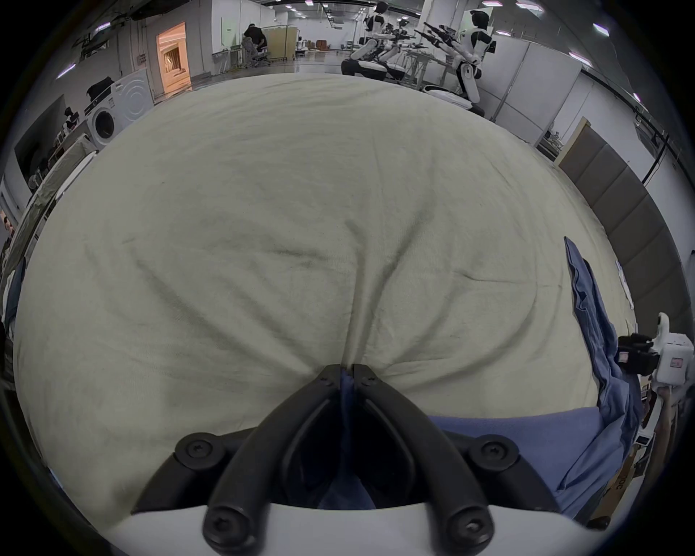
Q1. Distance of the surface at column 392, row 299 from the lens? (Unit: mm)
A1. 121 mm or so.

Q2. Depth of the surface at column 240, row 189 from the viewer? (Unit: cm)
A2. Looks like 13.4 cm.

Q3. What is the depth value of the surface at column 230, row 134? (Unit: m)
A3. Looks like 0.181 m.

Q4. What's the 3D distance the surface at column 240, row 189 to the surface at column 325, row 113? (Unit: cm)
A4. About 19.3 cm, straight-line.

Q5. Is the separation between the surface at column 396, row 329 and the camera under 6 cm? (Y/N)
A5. N

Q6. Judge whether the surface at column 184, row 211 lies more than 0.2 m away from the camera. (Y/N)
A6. N

